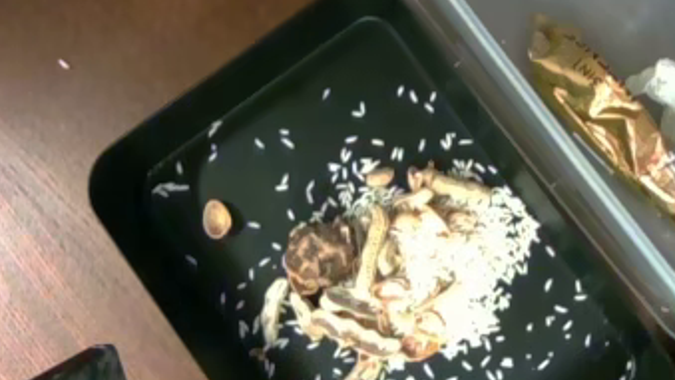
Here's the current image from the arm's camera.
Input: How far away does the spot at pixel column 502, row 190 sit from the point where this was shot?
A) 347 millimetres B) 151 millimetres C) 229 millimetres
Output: A)
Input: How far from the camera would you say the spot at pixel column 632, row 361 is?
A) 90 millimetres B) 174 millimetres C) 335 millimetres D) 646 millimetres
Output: C)
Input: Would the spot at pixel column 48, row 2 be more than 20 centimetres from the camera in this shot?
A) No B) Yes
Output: B)
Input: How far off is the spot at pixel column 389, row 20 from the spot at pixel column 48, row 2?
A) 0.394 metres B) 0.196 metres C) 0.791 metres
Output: B)
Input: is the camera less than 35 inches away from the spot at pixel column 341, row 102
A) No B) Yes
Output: B)
